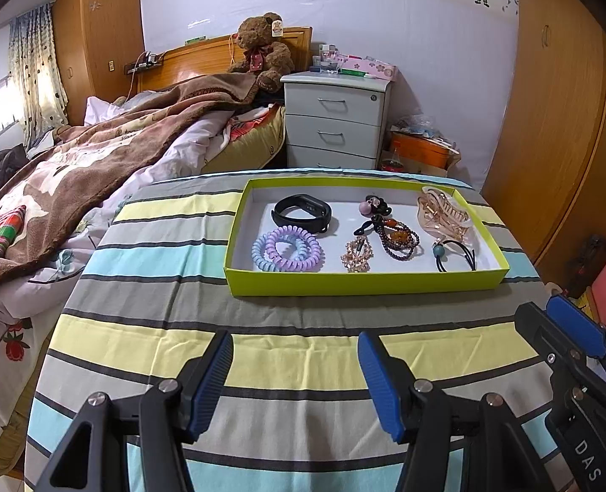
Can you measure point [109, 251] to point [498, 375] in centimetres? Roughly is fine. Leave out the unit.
44
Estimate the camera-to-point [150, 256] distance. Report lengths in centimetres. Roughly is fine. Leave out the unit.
25
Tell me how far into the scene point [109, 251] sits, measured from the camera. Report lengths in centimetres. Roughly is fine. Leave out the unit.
26
